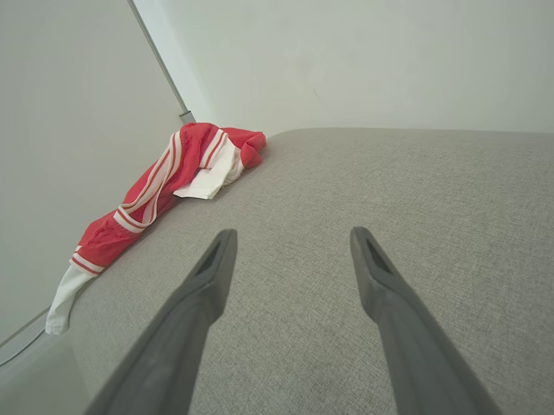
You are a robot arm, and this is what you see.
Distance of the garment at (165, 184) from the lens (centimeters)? roughly 44.1 centimeters
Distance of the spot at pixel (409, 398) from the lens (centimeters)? roughly 5.7 centimeters
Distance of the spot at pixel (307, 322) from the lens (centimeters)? roughly 18.4 centimeters
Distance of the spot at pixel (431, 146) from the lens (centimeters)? roughly 30.0 centimeters
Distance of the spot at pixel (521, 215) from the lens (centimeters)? roughly 17.6 centimeters
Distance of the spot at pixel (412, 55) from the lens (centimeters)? roughly 49.6 centimeters
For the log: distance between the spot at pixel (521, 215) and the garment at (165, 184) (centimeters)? roughly 42.7 centimeters
